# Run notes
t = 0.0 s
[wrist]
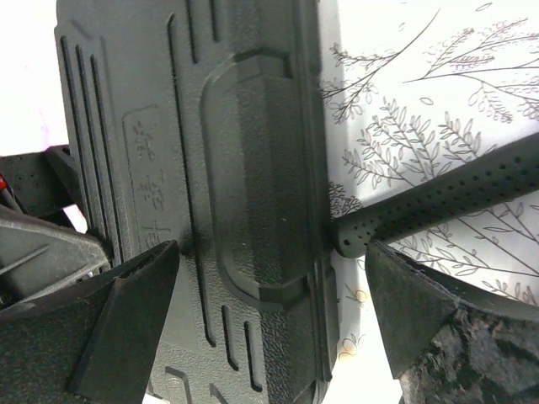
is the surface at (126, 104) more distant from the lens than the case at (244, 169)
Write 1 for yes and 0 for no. 1
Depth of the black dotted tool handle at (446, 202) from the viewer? 12.8 centimetres
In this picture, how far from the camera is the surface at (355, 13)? 15.2 centimetres
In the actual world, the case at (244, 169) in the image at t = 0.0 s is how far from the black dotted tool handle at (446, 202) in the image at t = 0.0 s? 8.0 centimetres
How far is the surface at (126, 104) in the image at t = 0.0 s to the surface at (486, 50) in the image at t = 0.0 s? 15.9 centimetres
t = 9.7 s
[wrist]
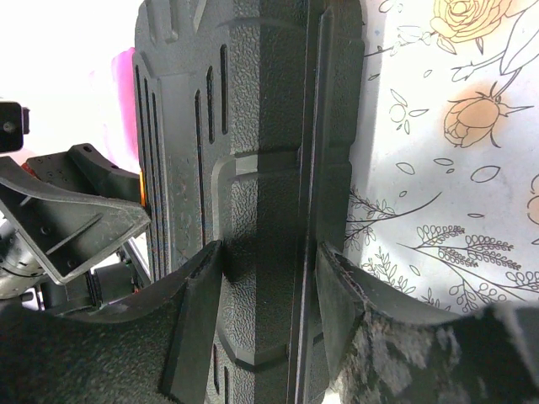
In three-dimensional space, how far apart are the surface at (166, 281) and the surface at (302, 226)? 5.9 centimetres
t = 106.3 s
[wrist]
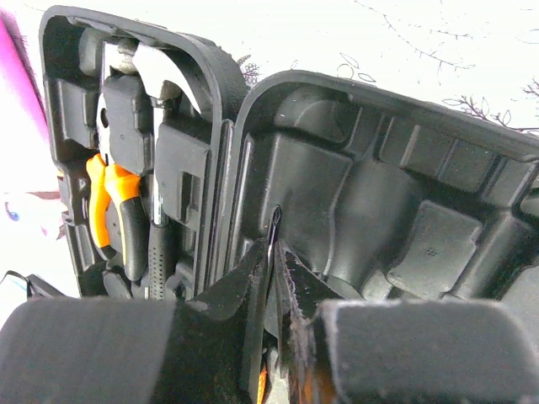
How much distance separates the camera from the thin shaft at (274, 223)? 15.1 centimetres
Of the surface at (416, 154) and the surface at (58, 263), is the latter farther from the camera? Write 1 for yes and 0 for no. 1
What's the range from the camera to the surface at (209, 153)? 15.5 centimetres
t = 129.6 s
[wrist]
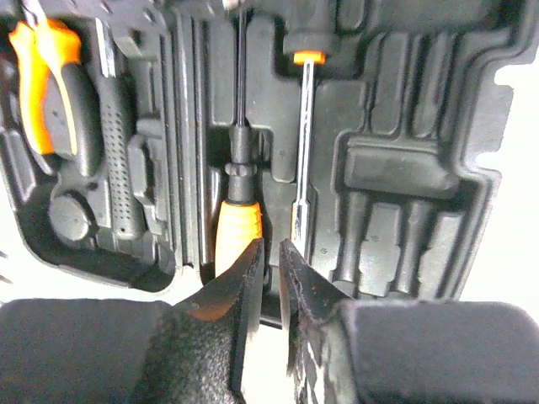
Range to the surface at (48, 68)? 20.0 centimetres
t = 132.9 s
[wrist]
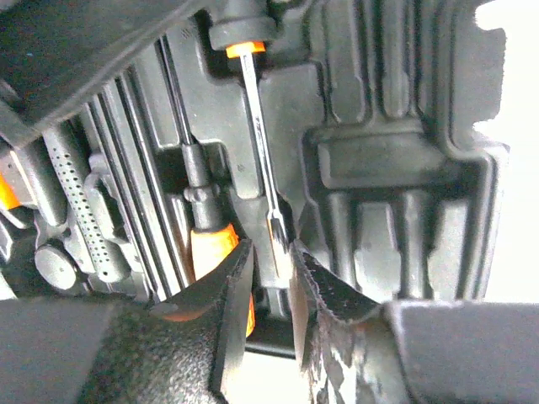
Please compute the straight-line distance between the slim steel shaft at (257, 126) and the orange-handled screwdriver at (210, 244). 6.4 centimetres
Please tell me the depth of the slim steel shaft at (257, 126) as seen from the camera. 13.7 centimetres
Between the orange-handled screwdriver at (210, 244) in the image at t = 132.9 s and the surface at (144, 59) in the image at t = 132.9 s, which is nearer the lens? the surface at (144, 59) in the image at t = 132.9 s
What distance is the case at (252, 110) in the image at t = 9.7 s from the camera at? 11.3 centimetres
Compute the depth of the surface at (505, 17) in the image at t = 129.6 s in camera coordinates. 12.1 centimetres
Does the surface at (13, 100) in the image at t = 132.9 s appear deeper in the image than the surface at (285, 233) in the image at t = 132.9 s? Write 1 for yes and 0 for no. 0
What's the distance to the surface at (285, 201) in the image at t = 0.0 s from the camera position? 12.6 centimetres
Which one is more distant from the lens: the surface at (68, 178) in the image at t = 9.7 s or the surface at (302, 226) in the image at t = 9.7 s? the surface at (68, 178) in the image at t = 9.7 s
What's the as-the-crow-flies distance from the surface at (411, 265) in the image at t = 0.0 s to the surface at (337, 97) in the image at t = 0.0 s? 9.6 centimetres
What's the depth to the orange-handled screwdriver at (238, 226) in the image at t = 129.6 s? 17.4 centimetres
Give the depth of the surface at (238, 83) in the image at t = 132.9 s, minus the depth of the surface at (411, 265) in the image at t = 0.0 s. 2.4 centimetres
